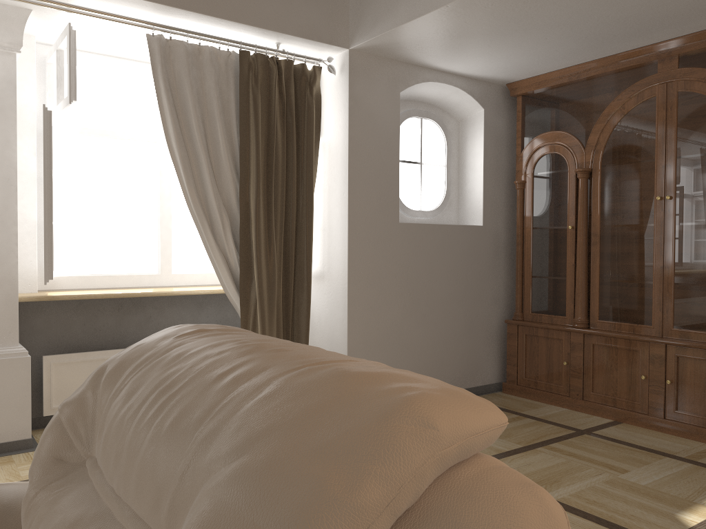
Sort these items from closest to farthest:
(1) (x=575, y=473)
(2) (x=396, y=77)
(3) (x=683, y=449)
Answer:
(1) (x=575, y=473)
(3) (x=683, y=449)
(2) (x=396, y=77)

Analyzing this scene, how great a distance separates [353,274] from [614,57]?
2130 millimetres

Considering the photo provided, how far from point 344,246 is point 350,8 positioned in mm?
1462

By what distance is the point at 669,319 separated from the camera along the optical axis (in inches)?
142

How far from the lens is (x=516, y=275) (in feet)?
14.8

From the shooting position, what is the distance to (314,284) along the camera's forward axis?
411cm

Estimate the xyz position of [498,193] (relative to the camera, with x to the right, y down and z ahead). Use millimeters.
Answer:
(1095, -531, 4591)

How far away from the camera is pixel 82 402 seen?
1.23m

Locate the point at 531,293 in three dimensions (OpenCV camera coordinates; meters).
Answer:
(1.29, 0.21, 4.42)

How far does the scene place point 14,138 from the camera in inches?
126

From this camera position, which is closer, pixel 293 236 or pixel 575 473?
pixel 575 473

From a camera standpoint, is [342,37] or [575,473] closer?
[575,473]

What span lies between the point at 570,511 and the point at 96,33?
11.4 feet

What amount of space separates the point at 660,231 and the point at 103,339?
3.47 meters

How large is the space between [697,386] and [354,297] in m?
2.04

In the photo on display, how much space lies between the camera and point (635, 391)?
3760mm

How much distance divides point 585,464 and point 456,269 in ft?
5.48

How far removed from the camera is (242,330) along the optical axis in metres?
1.37

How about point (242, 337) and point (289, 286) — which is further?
point (289, 286)

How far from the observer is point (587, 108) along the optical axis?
4.05m

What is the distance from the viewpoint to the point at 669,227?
3609 millimetres

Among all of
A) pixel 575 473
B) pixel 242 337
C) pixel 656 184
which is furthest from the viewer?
pixel 656 184

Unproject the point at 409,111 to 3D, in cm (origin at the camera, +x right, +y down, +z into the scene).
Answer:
(40, -109, 435)
